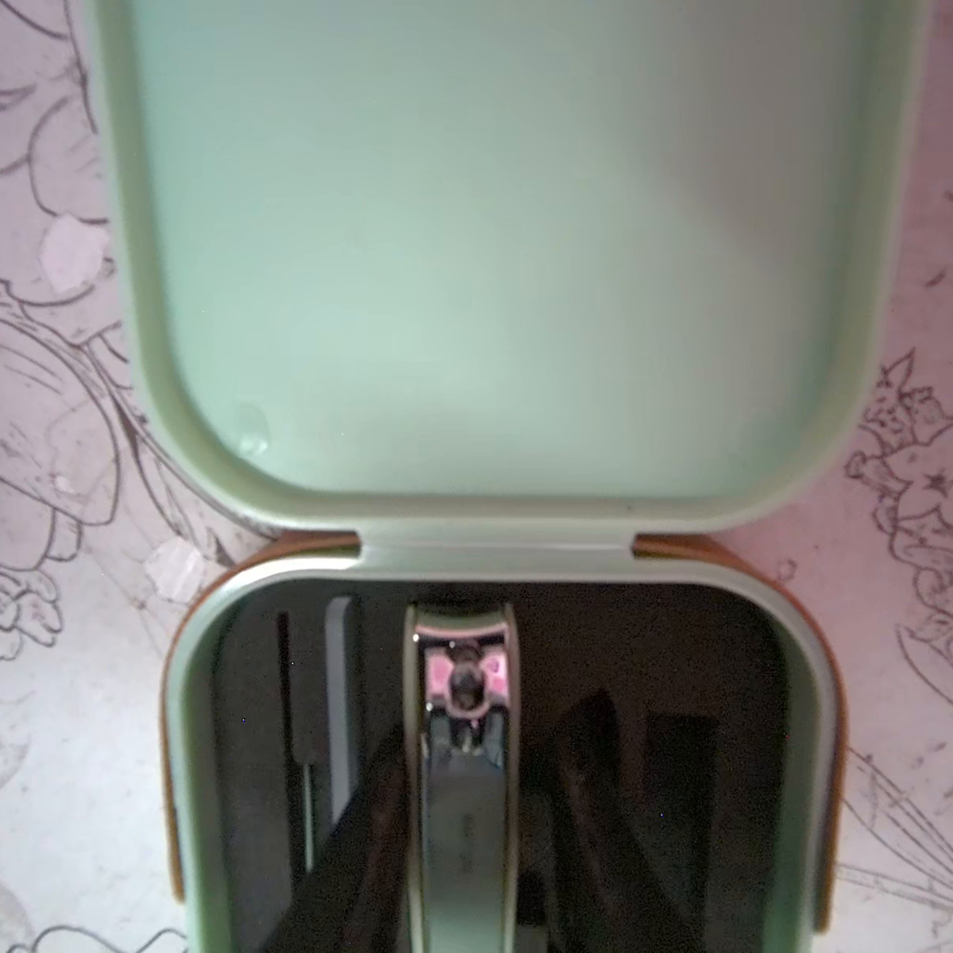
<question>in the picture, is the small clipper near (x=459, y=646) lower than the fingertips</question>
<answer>No.</answer>
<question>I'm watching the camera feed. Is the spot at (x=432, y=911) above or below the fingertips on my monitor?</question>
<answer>Below.</answer>
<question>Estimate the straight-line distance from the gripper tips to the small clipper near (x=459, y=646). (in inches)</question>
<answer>1.0 in.</answer>
